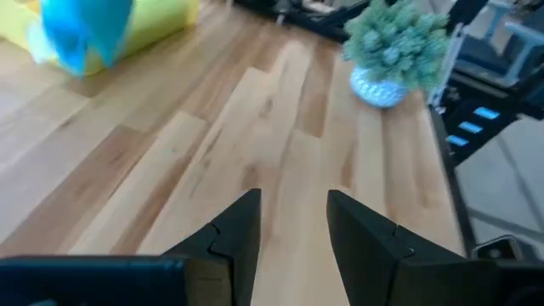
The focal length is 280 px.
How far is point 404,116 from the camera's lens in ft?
1.489

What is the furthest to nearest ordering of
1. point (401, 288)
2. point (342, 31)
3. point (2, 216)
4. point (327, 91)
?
point (342, 31), point (327, 91), point (2, 216), point (401, 288)

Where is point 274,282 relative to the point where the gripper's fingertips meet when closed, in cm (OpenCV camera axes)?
(-1.0, 8.7, 11.9)

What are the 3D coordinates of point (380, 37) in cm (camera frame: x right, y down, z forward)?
(14.1, -15.7, 36.4)

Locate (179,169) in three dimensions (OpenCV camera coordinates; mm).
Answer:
(-94, 14, 274)

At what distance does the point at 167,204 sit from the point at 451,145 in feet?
2.173

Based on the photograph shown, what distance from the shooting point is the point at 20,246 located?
19.7 centimetres

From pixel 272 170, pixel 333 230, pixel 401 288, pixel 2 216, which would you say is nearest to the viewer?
pixel 401 288

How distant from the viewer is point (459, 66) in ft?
1.880

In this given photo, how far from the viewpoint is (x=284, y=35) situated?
0.525 meters

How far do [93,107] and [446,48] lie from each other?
42.8 centimetres

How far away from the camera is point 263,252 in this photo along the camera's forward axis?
24.3 centimetres

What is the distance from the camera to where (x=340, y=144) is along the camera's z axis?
0.363m

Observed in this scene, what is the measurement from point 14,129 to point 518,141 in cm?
228.5

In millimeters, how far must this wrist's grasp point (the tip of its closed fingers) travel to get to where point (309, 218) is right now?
175

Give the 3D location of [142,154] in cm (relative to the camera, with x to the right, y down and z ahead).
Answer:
(-13.2, -0.1, 27.3)

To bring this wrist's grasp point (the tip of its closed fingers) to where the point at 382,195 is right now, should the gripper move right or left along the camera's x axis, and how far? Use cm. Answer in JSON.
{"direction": "right", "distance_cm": 11.9}

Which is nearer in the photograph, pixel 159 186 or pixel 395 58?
pixel 159 186

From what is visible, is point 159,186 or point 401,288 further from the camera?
point 159,186

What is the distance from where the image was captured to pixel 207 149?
11.79 inches

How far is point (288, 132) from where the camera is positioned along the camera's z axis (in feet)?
1.155

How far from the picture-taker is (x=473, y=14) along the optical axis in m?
0.465

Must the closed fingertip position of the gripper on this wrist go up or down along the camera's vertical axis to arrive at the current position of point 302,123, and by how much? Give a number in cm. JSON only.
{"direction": "up", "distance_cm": 6.2}

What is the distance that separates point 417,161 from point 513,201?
4.422 feet

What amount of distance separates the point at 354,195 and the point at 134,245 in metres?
0.226

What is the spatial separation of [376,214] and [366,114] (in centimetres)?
37.0

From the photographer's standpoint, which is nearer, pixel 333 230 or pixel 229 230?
pixel 229 230
